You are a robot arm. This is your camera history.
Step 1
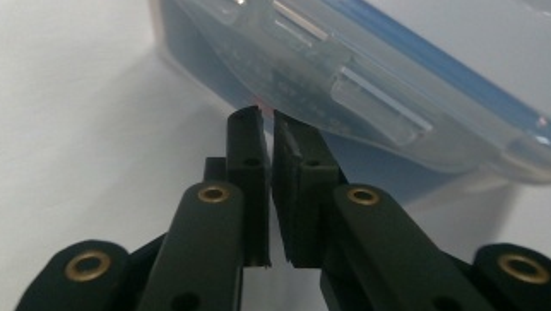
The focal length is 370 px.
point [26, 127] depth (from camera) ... 4.5 in.
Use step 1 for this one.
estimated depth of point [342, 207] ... 2.9 in.
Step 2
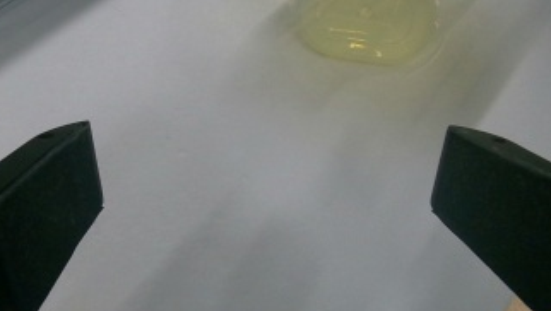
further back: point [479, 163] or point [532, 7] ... Point [532, 7].
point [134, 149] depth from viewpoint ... 6.0 in.
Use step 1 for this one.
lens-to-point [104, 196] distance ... 4.4 in.
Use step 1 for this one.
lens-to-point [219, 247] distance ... 2.5 in.
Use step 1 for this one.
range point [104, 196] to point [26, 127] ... 1.4 in.
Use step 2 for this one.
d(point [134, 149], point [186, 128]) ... 0.9 in.
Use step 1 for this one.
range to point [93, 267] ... 2.3 in.
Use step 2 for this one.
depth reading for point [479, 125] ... 6.4 in.
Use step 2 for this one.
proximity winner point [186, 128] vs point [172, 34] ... Point [186, 128].
